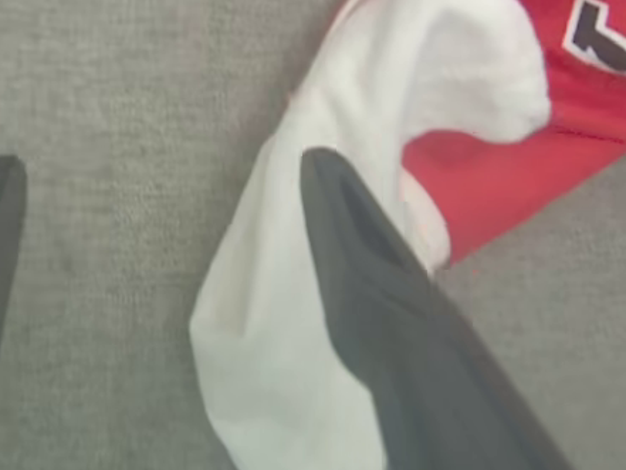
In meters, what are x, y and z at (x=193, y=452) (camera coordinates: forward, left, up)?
(0.172, 0.029, -0.051)

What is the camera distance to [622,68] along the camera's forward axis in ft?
0.62

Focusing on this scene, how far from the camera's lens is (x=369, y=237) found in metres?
0.09

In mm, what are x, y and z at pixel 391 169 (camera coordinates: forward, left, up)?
(140, -15, 13)

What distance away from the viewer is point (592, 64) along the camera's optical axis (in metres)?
0.19

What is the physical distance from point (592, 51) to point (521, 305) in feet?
0.24

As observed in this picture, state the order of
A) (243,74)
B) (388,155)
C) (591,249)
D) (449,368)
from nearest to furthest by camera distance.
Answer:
(449,368) < (388,155) < (243,74) < (591,249)

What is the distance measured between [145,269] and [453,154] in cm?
8.0

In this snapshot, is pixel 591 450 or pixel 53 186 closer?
pixel 53 186

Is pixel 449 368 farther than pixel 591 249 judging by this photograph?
No

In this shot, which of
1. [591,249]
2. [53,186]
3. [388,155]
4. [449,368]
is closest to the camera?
[449,368]

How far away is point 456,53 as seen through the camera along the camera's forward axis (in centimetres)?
14.2

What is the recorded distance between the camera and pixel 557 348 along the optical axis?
214mm

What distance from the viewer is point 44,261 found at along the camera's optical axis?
0.537ft

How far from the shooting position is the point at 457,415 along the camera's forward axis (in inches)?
2.79

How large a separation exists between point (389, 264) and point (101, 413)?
107mm

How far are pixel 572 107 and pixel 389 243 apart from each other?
0.410 ft

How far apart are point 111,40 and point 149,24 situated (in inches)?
0.47

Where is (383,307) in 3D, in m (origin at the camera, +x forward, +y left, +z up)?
(0.080, -0.007, -0.008)

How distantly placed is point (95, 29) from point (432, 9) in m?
0.09

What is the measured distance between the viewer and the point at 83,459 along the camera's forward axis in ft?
0.53

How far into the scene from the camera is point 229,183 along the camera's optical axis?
184mm

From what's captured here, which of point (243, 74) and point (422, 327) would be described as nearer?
point (422, 327)
